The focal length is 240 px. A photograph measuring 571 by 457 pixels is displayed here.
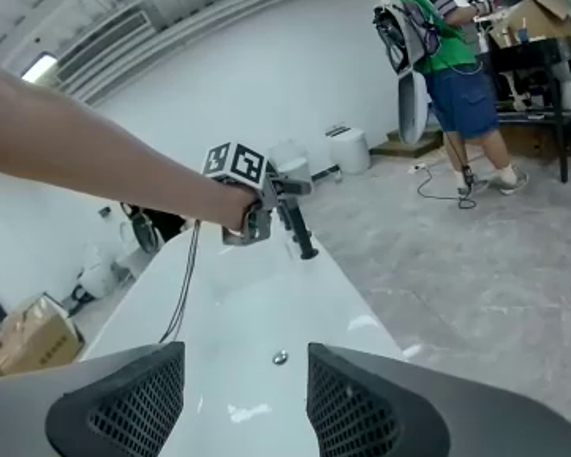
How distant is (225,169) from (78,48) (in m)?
3.02

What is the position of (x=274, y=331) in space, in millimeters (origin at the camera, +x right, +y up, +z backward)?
(-39, -437, -970)

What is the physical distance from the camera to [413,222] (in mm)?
1544

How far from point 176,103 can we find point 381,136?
115.92 inches

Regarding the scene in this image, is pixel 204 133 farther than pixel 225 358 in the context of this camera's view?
Yes

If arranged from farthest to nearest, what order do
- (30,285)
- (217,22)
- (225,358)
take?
(30,285), (217,22), (225,358)

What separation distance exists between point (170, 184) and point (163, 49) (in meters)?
3.41

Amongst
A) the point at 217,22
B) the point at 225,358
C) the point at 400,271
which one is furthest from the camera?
the point at 217,22

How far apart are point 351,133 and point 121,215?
135.20 inches

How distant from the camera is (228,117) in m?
2.94

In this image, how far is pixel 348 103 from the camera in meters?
3.18

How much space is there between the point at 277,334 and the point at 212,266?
1.764 feet

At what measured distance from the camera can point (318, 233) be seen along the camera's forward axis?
78.56 inches

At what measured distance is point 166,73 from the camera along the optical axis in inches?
102.10

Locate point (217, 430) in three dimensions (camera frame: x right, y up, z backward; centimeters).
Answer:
(-20.0, -67.5, -62.4)

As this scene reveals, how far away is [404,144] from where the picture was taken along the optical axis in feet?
9.41

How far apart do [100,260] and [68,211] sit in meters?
0.99

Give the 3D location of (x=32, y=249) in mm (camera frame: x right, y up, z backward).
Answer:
(-4406, -347, -2794)

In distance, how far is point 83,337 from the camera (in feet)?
5.24

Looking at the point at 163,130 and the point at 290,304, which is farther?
the point at 163,130

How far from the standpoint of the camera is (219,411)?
69.0 cm

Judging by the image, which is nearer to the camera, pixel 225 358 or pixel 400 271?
pixel 225 358

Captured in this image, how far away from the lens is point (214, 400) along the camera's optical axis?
0.73m
